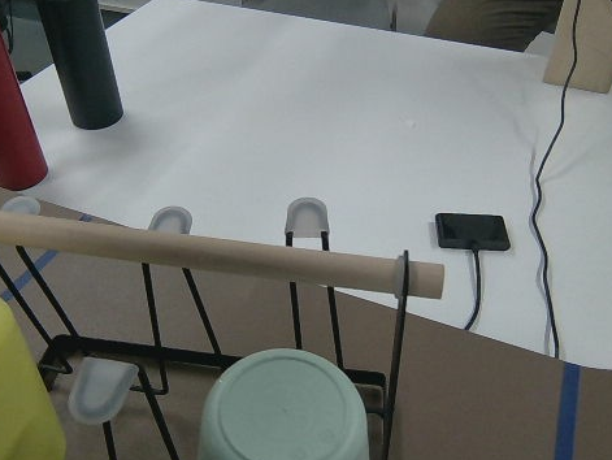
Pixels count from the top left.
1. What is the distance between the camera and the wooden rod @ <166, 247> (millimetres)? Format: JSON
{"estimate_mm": 241}
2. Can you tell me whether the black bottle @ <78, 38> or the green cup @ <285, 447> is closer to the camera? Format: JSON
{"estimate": "green cup"}
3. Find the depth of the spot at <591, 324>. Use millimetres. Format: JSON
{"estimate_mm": 571}
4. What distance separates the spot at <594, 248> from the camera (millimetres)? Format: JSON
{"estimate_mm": 648}
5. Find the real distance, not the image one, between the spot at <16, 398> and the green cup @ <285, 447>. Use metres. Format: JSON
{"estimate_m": 0.12}
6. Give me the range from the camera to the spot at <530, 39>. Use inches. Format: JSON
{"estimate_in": 45}
